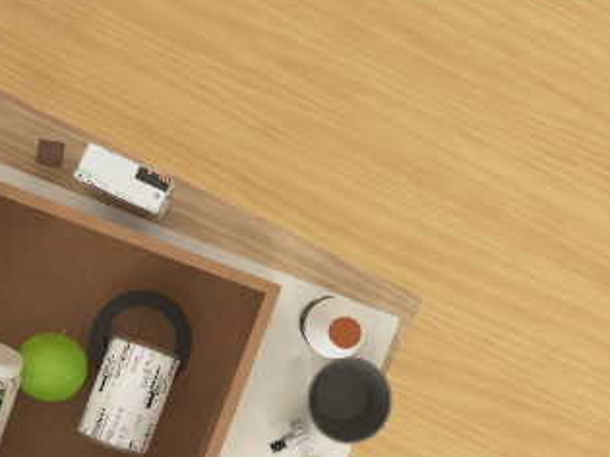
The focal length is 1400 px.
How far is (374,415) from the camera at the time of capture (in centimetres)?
150.1

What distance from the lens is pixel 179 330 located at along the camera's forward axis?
1.507 m

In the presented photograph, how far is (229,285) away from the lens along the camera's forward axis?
153.6cm

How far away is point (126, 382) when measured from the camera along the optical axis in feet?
4.687

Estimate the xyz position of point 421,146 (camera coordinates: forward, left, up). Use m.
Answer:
(2.344, -0.196, 0.139)

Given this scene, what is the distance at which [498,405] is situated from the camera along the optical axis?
2.343 meters

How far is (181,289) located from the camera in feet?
5.027

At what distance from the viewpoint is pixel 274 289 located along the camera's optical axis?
1.373 m

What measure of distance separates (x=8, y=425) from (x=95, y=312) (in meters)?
0.150

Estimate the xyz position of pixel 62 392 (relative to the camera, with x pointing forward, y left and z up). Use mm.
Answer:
(1459, 250, -169)

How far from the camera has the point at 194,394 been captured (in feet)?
5.022

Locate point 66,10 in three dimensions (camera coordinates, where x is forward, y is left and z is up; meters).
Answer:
(2.304, 0.393, 0.359)

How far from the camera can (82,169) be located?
4.471 feet
